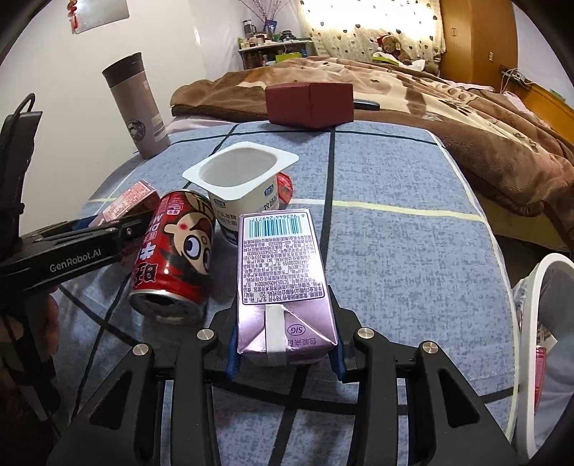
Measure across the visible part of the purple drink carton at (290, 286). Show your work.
Actual span ~ 3.5 cm
Edge pixels: (238, 290), (326, 284)
Span in the image = sqrt((326 - 238)**2 + (290 - 284)**2) = 88 px
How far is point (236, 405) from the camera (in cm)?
9.4
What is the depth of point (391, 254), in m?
0.143
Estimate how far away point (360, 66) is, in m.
0.989
